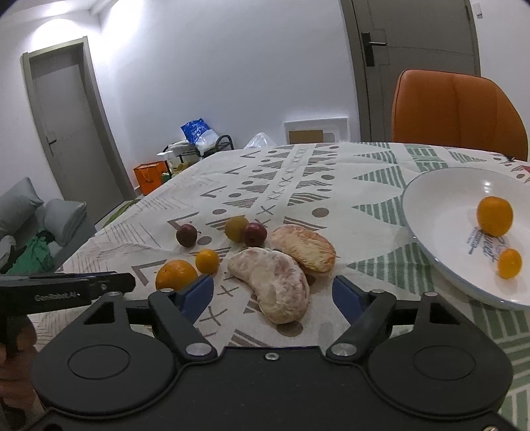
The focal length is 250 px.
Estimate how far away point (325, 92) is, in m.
1.478
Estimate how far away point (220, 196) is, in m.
0.361
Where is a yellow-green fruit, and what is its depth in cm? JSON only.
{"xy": [236, 228], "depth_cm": 25.6}
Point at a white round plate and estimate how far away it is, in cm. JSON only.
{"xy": [441, 212], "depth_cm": 21.5}
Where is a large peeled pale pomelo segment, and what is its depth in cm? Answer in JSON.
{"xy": [275, 285], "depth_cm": 18.4}
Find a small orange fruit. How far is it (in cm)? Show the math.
Location: (207, 261)
Endpoints: (194, 259), (219, 263)
Span in the image = √((219 - 194)² + (263 - 259)²) = 25 px
Actual span ≈ 2.4 cm
Distance = focal length × actual span / span in the image = 250 × 2.4 / 25 = 24.0 cm
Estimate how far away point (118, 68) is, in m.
1.871
